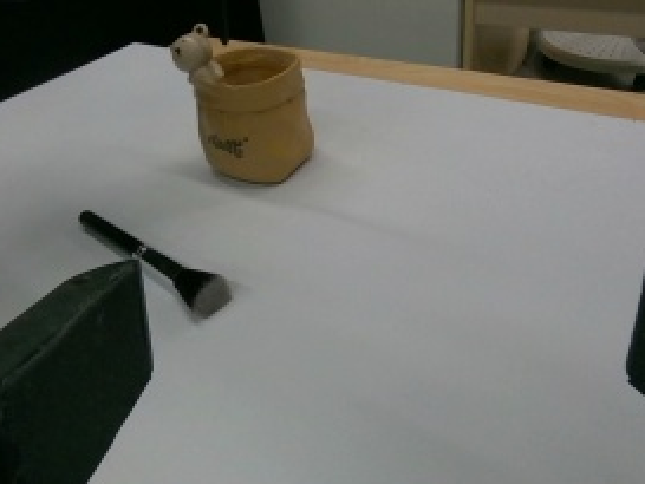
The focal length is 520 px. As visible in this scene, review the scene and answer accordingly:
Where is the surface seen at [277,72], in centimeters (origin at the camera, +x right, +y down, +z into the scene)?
(-3.3, -12.6, 38.3)

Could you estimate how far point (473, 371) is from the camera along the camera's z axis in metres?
0.230

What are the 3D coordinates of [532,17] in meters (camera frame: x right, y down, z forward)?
(0.574, -0.613, 1.374)

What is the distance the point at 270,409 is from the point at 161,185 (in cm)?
22.7

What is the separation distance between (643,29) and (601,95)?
1029 mm

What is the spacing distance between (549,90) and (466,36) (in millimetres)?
1102

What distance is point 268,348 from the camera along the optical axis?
10.19 inches

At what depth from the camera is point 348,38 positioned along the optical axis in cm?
163.9

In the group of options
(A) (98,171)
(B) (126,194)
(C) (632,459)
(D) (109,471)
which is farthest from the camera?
(A) (98,171)

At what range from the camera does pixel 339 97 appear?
1.574 ft

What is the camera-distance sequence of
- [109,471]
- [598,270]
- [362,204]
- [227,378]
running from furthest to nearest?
[362,204] → [598,270] → [227,378] → [109,471]

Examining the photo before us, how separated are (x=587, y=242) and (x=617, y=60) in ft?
5.540

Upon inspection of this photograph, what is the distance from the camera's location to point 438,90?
1.526 feet

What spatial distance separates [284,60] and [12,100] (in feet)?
1.269

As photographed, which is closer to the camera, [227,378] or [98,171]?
[227,378]

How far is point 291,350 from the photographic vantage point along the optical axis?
25.5 centimetres

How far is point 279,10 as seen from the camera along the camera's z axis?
1.701 metres

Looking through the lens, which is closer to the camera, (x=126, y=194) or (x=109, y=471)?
(x=109, y=471)

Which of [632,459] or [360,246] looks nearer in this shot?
[632,459]

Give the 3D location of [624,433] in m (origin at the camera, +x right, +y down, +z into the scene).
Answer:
(0.120, 0.076, 0.198)

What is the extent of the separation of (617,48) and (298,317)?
1863 millimetres

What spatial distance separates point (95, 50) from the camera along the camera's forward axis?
131.9cm

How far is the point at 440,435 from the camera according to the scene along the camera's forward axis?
0.209 m
